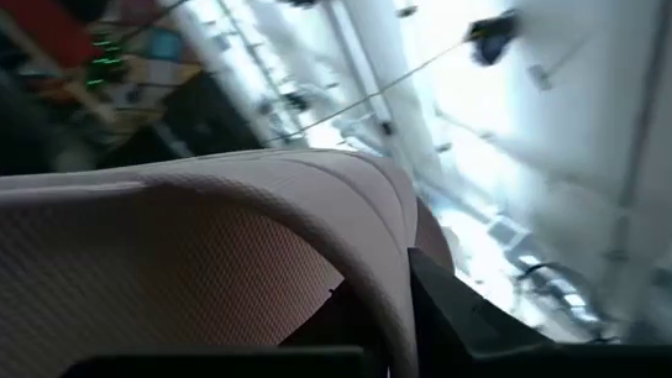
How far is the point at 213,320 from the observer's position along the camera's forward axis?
0.383ft

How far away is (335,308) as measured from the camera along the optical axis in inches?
2.75

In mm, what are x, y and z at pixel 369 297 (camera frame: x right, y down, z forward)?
(6, 18, 66)

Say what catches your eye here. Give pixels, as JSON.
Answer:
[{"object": "ribbed strap", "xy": [384, 236]}]

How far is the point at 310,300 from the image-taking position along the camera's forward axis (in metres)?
0.13

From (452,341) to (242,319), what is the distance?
0.257ft

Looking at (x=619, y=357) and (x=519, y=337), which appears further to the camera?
(x=519, y=337)

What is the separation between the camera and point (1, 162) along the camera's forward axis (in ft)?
7.15

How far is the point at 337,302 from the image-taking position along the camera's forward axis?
0.07 meters

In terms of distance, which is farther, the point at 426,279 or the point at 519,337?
the point at 426,279

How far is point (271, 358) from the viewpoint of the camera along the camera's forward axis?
3.5 centimetres

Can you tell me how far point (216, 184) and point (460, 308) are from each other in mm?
48

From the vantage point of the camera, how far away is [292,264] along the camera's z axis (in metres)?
0.13

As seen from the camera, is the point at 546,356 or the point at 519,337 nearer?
the point at 546,356

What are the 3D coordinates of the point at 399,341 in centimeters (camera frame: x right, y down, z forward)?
(1.0, 2.5, 6.4)

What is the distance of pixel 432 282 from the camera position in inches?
3.18
